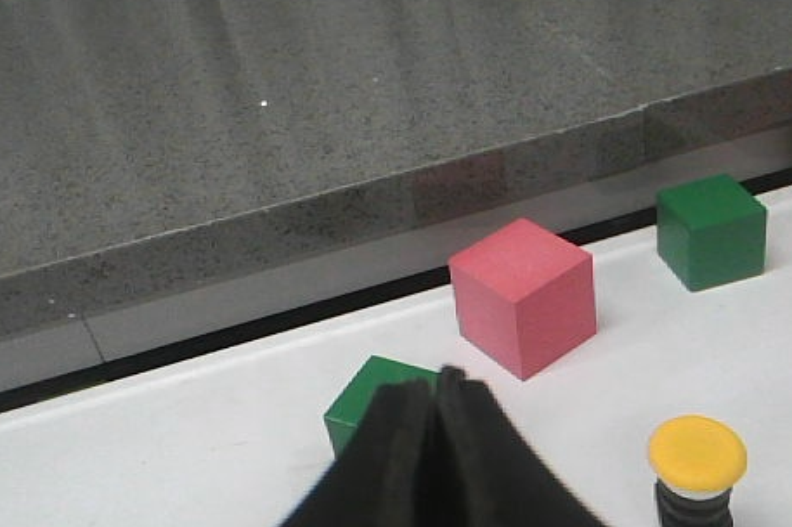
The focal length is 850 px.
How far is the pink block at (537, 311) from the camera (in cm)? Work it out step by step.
True span ~ 8.2 cm
Endpoints: (489, 237), (564, 353)
Span in pixels = sqrt((564 - 489)**2 + (353 - 237)**2) = 138 px
Distance from the camera = focal length * true span / span in pixels = 850 * 8.2 / 138 = 50.5 cm
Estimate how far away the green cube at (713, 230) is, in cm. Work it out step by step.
True span ~ 6.9 cm
Endpoints: (657, 246), (764, 217)
Span in pixels = sqrt((764 - 657)**2 + (246 - 217)**2) = 111 px
Distance from the camera = focal length * true span / span in pixels = 850 * 6.9 / 111 = 52.8 cm
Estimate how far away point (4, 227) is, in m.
0.54
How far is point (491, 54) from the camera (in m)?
0.65
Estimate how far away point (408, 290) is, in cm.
58.6
